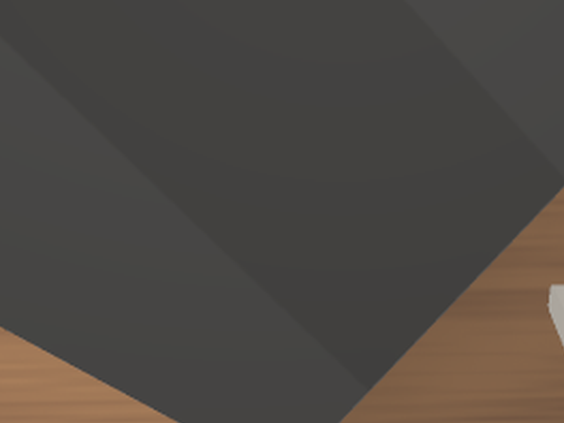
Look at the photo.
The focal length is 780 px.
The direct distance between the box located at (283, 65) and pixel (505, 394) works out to 139mm.
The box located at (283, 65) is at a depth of 181mm.
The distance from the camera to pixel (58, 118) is 191mm.
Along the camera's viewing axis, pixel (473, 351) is 246mm out.
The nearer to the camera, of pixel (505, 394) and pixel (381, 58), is pixel (381, 58).
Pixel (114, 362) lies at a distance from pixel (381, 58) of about 113mm.
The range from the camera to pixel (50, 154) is 196mm.
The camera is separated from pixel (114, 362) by 224mm.
